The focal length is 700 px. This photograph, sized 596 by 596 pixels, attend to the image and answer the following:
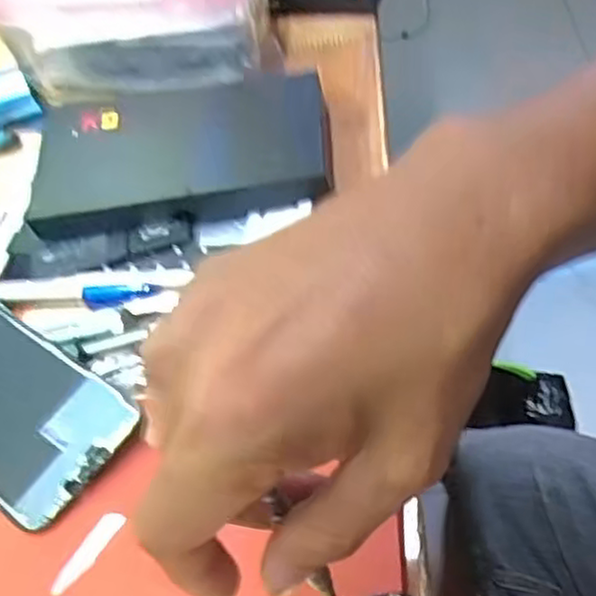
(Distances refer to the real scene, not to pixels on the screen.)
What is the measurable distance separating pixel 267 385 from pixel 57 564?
208mm

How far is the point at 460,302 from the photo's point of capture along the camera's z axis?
0.173m

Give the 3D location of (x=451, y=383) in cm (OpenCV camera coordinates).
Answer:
(3.9, 2.2, 17.5)

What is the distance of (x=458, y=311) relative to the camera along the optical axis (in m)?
0.173

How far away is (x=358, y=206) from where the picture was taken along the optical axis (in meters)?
0.190

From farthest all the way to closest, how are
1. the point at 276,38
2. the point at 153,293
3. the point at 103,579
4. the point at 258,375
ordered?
the point at 276,38 → the point at 153,293 → the point at 103,579 → the point at 258,375

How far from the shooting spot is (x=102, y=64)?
1.750 feet

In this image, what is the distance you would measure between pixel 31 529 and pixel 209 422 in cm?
21.1

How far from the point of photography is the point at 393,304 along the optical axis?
170 millimetres

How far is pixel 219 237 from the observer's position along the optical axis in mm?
445

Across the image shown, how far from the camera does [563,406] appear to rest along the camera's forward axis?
0.855 metres

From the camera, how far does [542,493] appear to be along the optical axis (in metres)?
0.478

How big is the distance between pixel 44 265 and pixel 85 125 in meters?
0.096

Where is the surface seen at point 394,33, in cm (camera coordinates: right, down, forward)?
(24.0, -59.3, 176.4)

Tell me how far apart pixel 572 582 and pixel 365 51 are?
1.346ft

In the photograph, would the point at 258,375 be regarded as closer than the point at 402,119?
Yes

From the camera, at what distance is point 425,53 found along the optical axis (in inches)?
70.36

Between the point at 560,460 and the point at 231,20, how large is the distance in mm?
373

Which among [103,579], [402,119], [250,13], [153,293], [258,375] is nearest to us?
[258,375]

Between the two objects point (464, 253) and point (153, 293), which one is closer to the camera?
point (464, 253)

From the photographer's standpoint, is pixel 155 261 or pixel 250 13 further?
pixel 250 13

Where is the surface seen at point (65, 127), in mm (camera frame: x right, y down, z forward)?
(-133, -96, 491)

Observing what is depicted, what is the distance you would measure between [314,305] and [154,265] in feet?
0.923
